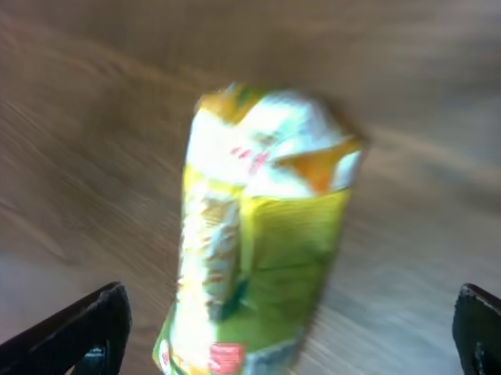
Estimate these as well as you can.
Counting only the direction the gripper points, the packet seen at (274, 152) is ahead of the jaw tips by 4 centimetres.
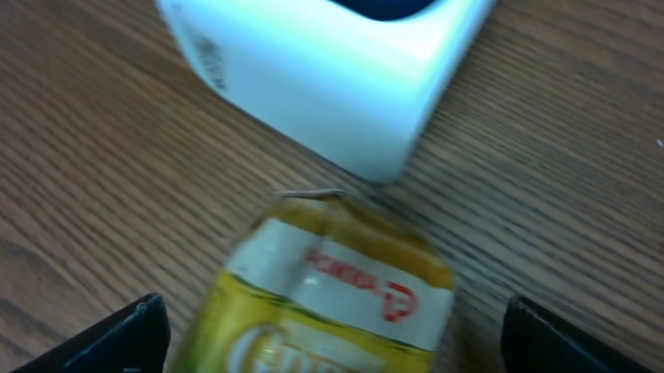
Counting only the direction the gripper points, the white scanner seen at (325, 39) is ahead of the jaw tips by 3 centimetres.
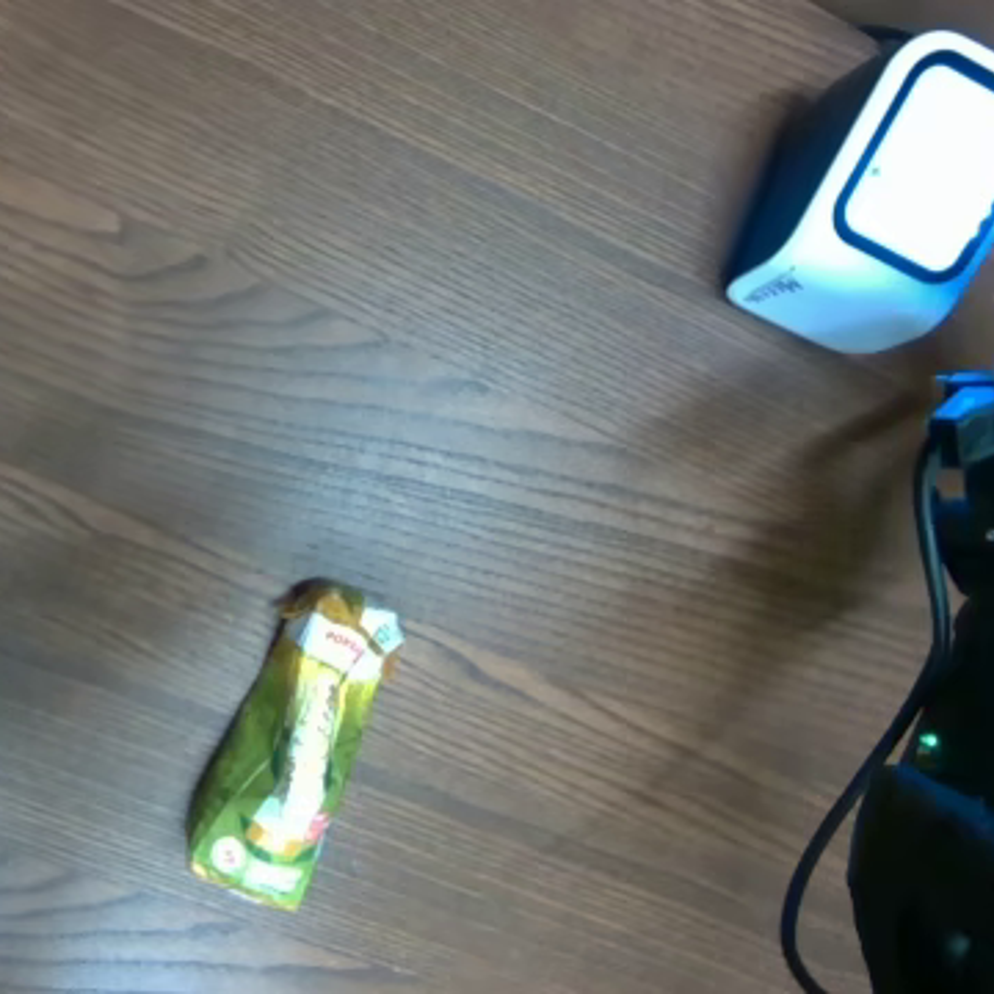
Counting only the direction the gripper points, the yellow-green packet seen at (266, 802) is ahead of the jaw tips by 21 centimetres.
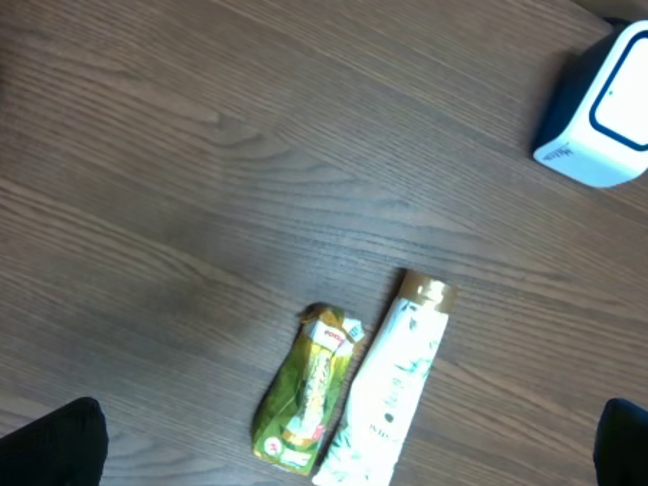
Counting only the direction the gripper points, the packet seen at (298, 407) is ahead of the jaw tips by 22 centimetres.
